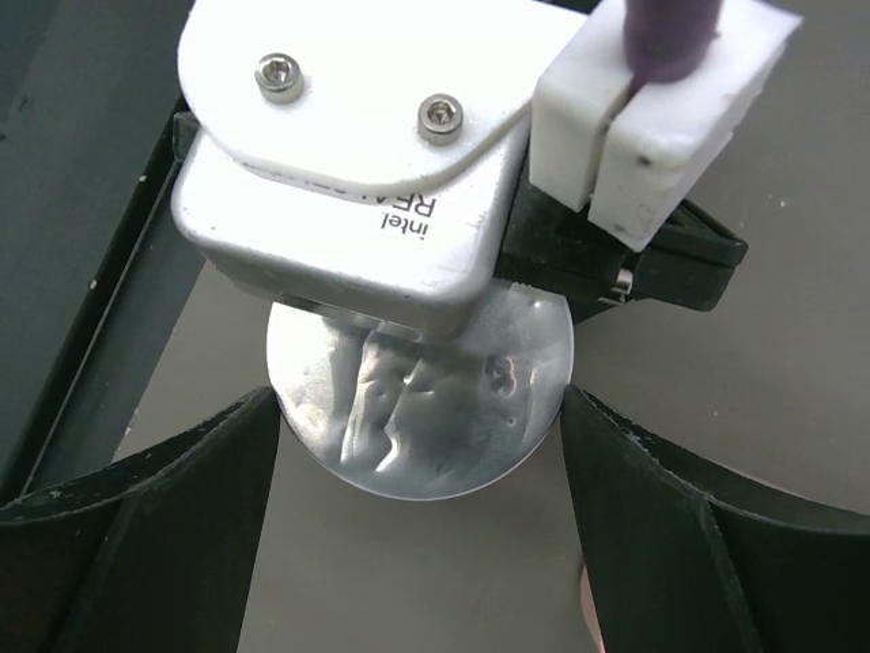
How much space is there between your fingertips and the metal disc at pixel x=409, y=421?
Approximately 0.7 centimeters

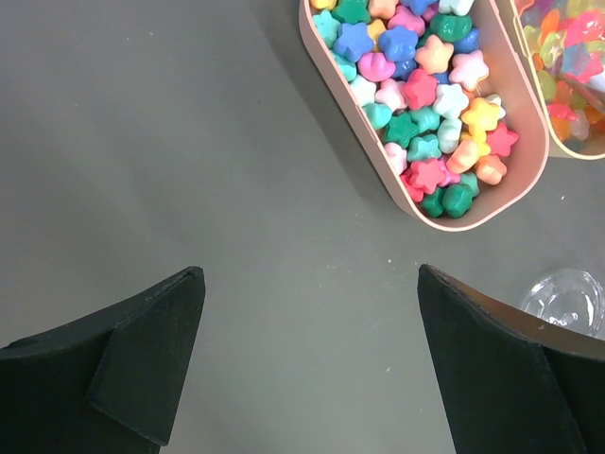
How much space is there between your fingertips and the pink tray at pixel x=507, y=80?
Approximately 19.0 centimeters

